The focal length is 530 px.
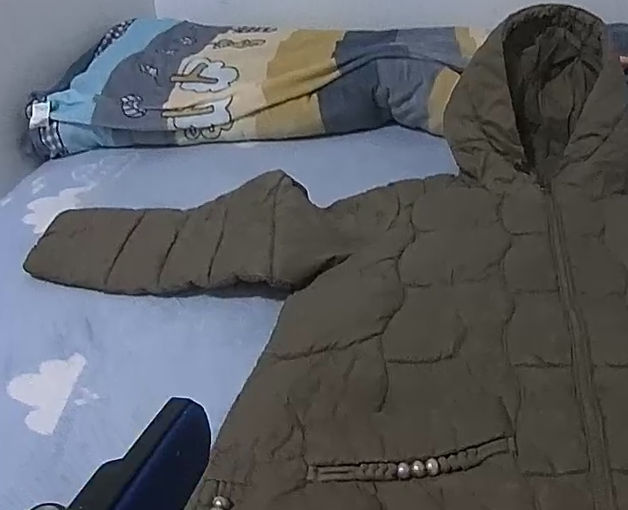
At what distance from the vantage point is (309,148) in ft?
2.75

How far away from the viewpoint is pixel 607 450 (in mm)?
299

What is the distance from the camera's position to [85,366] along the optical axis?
0.49m

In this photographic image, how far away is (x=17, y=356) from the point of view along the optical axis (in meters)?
0.52

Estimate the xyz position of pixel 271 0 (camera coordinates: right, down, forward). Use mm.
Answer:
(-133, -632, 1234)

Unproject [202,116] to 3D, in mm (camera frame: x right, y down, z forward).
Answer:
(-195, -231, 874)

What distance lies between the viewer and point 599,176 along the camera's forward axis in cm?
57.3

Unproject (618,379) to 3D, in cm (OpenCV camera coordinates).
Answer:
(22.4, 9.7, 34.5)

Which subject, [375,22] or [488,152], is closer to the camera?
[488,152]

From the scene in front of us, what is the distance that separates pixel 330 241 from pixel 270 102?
0.41 m

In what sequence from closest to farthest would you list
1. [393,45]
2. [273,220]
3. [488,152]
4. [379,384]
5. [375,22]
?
1. [379,384]
2. [273,220]
3. [488,152]
4. [393,45]
5. [375,22]

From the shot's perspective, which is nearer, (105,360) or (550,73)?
(105,360)

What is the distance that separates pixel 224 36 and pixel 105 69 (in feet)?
0.87

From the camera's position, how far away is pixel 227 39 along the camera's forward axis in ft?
3.41

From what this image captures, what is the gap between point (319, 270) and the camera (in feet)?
1.67

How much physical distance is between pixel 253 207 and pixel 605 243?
1.232 feet

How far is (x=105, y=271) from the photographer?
0.59m

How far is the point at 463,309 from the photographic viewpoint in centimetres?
43.6

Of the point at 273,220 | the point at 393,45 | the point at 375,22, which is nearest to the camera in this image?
the point at 273,220

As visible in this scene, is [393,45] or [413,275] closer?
[413,275]

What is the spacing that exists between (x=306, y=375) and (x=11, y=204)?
70.7 cm

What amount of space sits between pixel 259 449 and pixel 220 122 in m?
0.64

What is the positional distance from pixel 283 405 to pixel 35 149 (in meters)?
0.86
